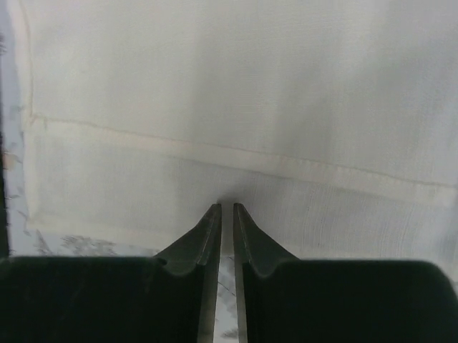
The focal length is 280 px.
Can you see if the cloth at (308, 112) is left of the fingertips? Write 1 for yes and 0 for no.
0
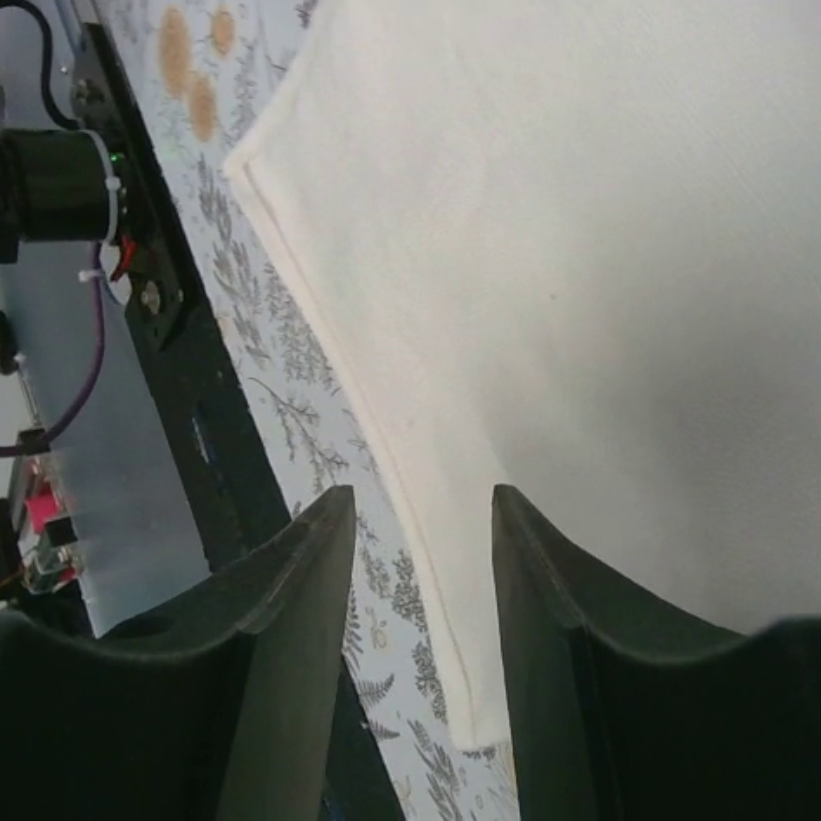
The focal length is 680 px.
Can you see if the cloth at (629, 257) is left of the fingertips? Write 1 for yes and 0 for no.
0
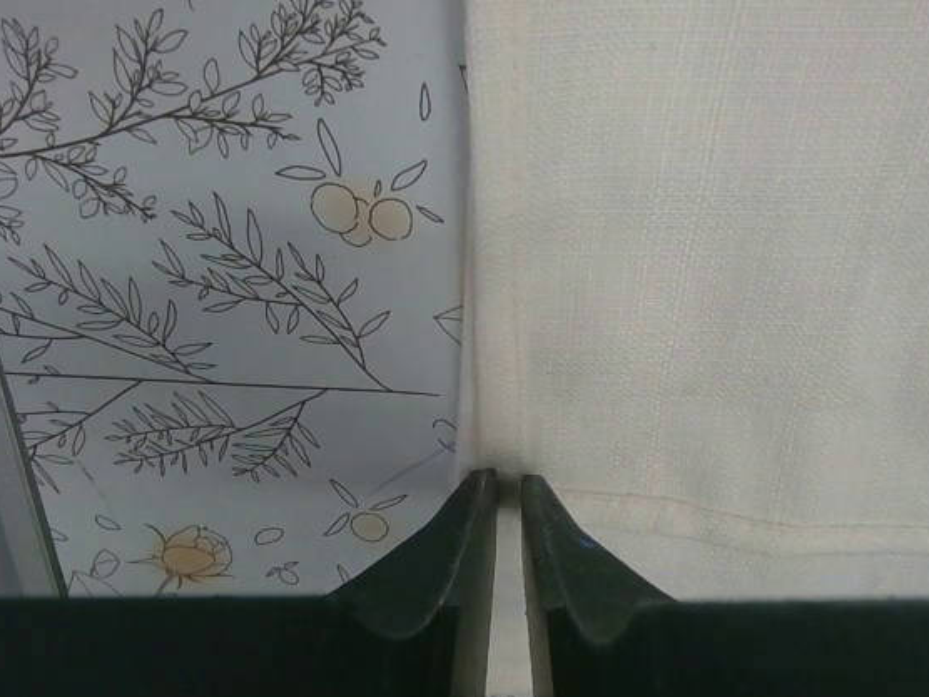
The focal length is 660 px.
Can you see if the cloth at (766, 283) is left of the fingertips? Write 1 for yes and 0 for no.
0
